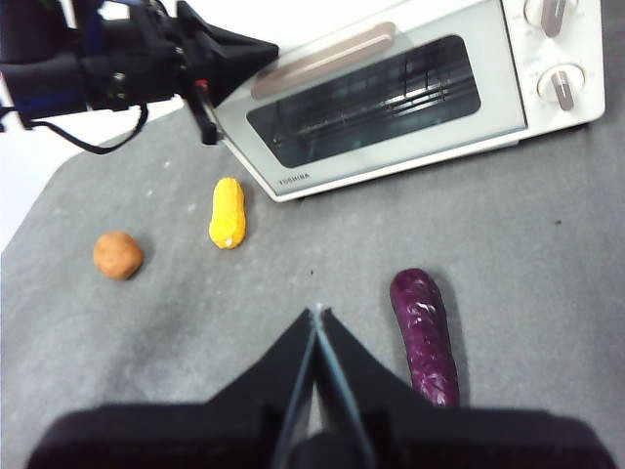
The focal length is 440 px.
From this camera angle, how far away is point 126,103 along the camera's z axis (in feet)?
1.12

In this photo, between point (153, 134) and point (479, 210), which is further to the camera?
point (153, 134)

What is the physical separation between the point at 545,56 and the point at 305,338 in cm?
35.8

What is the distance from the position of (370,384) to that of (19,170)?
1.31 m

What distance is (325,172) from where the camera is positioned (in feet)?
1.65

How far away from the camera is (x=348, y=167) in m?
0.49

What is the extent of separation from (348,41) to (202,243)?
35.5cm

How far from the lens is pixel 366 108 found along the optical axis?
42.7 centimetres

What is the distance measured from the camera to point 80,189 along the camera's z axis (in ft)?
3.02

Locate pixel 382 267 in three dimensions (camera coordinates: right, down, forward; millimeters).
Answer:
(63, 35, 445)

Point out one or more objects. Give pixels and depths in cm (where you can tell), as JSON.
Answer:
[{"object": "dark purple oblong vegetable", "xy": [425, 334], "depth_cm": 34.2}, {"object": "orange-brown potato", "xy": [118, 254], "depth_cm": 61.9}, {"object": "cream Toshiba oven", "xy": [391, 97]}]

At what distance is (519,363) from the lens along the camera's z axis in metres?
0.33

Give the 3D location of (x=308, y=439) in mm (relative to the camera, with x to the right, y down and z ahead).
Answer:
(-2, 39, 83)

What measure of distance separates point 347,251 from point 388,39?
219 mm

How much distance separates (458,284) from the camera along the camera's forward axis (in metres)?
0.40

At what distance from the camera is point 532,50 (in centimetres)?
35.8

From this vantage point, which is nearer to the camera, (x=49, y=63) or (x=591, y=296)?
(x=49, y=63)

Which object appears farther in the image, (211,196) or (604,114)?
(211,196)
